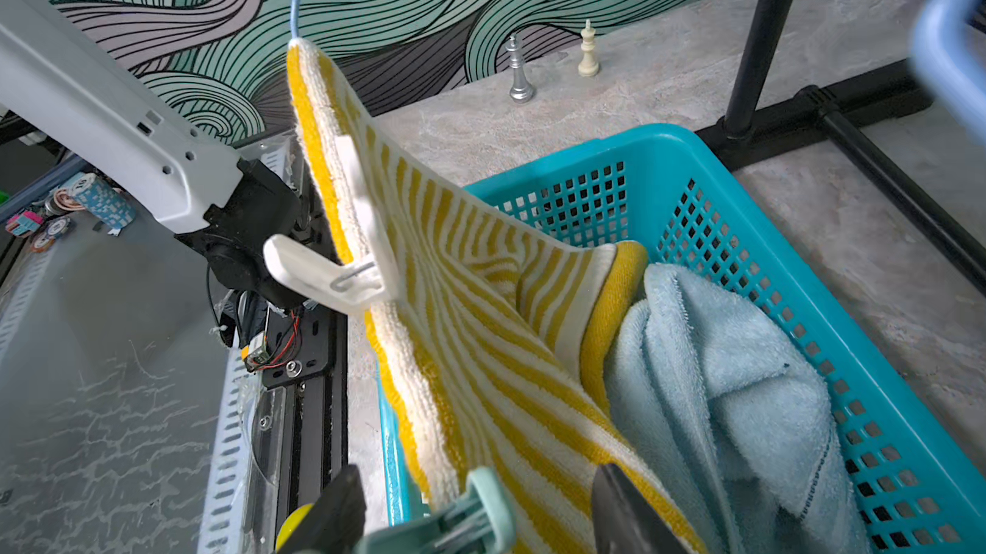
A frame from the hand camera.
**Question:** Lateral offset, tool tip to the teal basket at (696, 190)? Roughly is fine.
**Answer:** right: 0.17 m

**Question:** What advance is still needed to bring the fingertips level with the teal basket at (696, 190)? Roughly is fine.
**Answer:** 0.23 m

